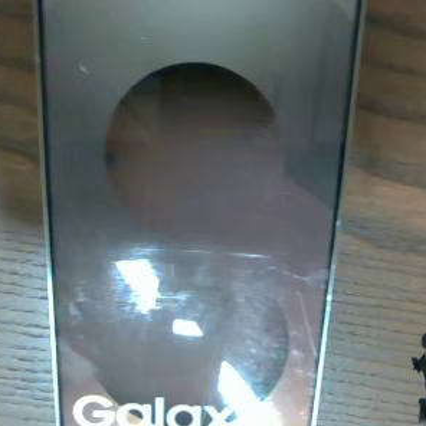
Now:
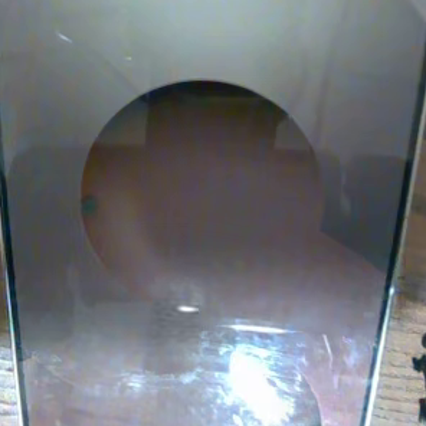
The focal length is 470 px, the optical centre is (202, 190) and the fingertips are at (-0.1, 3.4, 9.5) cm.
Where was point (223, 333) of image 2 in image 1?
[211, 261]
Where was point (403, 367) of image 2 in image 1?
[354, 296]
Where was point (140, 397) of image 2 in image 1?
[146, 313]
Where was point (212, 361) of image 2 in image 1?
[202, 282]
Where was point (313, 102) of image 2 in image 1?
[273, 80]
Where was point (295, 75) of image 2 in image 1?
[260, 58]
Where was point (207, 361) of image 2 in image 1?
[199, 282]
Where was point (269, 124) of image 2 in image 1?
[245, 95]
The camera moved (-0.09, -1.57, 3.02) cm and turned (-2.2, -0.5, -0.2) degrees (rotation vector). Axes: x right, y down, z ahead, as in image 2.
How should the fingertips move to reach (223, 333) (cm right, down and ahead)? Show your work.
Same point in image 1: (211, 261)
Lens distortion: small
With the camera's turn undone = (211, 261) rotated by (2.2, 0.5, 0.2) degrees = (215, 243)
Disparity in y = 243 − 333 = -90 px
Pixels from centre = 243 − 190 = 53 px
Depth = (focal length × move down − pixels from centre × move ahead) / disparity = (470 × (-1.57) − 53 × 3.02) / (-90) = (-737.9 − 160.06) / (-90) = -897.96 / (-90) = 10.0 cm
Right of the camera = (x − centre x) × depth / focal length = (223 − 202) × 10.0 / 470 = 0.4 cm
Down from the camera = (y − centre y) × depth / focal length = (333 − 190) × 10.0 / 470 = 3.0 cm
Offset = (right, down, depth) − fingertips = (0.4, 3.0, 10.0) − (-0.1, 3.4, 9.5) = (0.5, -0.4, 0.5) cm
Would closing now pinch that exact spot? maybe
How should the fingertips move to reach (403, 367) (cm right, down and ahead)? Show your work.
Same point in image 1: (354, 296)
Lens distortion: small
With the camera's turn undone = (354, 296) rotated by (2.2, 0.5, 0.2) degrees = (357, 278)
Disparity in y = 278 − 367 = -89 px
Pixels from centre = 278 − 190 = 88 px
Depth = (focal length × move down − pixels from centre × move ahead) / disparity = (470 × (-1.57) − 88 × 3.02) / (-89) = (-737.9 − 265.76) / (-89) = -1003.66 / (-89) = 11.3 cm
Right of the camera = (x − centre x) × depth / focal length = (403 − 202) × 11.3 / 470 = 4.8 cm
Down from the camera = (y − centre y) × depth / focal length = (367 − 190) × 11.3 / 470 = 4.3 cm
Offset = (right, down, depth) − fingertips = (4.8, 4.3, 11.3) − (-0.1, 3.4, 9.5) = (4.9, 0.9, 1.8) cm
Would closing now pinch that exact spot? maybe
